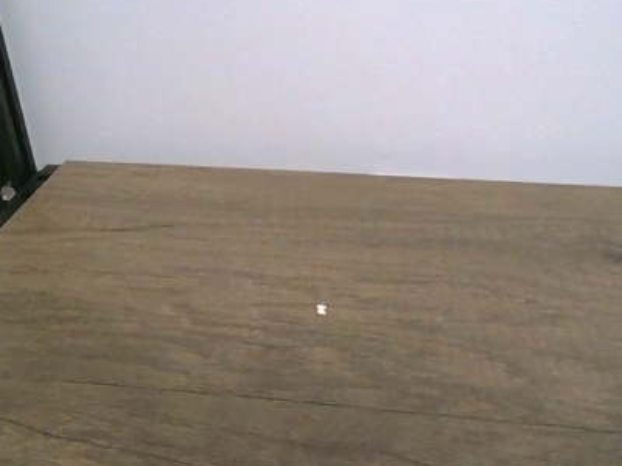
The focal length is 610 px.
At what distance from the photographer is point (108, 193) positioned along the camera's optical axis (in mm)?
431

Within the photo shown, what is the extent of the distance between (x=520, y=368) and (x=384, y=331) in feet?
0.210

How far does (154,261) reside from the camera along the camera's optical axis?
356 mm

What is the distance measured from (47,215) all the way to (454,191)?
281 mm

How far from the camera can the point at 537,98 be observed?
448 millimetres

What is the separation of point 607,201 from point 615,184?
5.3 centimetres

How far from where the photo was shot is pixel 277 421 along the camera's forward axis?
0.252m

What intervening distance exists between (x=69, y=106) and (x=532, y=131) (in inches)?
13.75

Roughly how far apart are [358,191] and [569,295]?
0.158 m

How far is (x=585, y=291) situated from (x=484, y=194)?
0.114m

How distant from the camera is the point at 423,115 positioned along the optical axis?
46.1 cm

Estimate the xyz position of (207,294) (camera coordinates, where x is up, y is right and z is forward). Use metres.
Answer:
(-0.034, -0.057, 0.329)

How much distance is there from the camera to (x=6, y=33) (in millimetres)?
450

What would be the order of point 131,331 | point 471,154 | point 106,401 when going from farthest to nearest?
point 471,154 → point 131,331 → point 106,401

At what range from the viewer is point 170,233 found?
1.260 ft

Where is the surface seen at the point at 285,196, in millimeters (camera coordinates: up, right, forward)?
(25, -19, 430)

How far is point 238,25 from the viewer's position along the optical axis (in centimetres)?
43.7

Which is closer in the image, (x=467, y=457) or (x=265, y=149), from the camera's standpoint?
(x=467, y=457)

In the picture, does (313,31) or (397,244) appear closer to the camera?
(397,244)

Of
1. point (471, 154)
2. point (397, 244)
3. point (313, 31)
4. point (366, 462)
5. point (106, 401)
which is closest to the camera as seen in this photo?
point (366, 462)

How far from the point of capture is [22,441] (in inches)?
9.25

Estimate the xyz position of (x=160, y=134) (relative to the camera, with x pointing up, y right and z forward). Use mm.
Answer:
(78, -119, 482)
